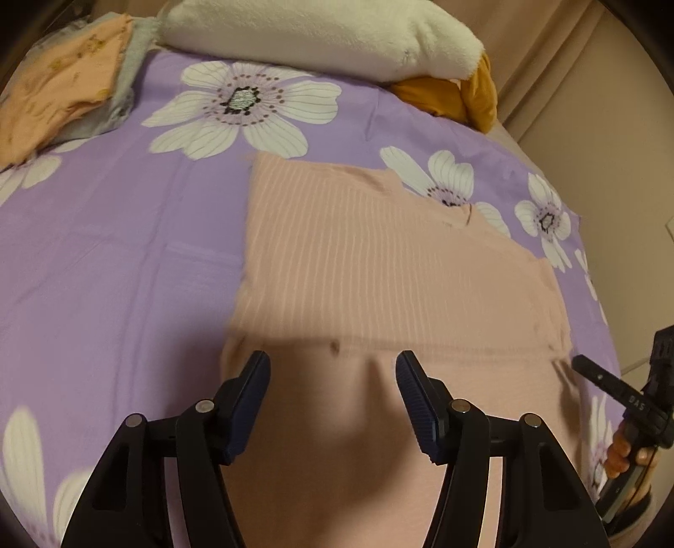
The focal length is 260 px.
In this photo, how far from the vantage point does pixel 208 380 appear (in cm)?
11.3

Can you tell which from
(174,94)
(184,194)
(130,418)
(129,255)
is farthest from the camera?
(174,94)

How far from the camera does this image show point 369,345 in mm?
148

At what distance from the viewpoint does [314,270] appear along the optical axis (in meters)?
0.163

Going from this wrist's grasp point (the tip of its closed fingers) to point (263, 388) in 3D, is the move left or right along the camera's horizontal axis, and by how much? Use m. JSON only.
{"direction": "left", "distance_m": 0.030}

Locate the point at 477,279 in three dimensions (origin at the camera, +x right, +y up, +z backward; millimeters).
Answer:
(133, 10, -220)

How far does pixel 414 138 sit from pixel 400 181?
11.3 cm

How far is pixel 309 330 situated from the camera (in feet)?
0.465

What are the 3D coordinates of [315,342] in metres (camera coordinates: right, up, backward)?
(-0.011, -0.028, -0.139)

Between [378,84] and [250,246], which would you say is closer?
[250,246]

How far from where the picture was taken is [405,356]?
0.108 metres

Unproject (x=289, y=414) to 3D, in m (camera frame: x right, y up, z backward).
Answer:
(-0.023, -0.060, -0.115)

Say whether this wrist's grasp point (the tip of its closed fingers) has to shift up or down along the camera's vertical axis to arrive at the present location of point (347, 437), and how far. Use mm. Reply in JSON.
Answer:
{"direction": "down", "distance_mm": 40}

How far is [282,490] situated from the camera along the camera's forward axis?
9.3cm

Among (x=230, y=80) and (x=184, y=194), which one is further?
(x=230, y=80)

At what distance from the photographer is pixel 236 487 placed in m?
0.087

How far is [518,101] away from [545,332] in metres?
1.277

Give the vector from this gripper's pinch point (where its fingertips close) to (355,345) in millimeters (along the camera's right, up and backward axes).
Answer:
(11, 3, -15)

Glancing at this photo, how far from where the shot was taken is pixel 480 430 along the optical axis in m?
0.062

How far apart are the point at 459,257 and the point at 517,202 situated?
0.275m

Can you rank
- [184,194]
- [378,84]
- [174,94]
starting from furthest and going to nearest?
[378,84] → [174,94] → [184,194]

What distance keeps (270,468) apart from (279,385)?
43 millimetres

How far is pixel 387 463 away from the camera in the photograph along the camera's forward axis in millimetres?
115

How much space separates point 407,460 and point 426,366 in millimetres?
61

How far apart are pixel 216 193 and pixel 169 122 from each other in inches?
6.02

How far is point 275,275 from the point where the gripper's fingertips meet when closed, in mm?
61
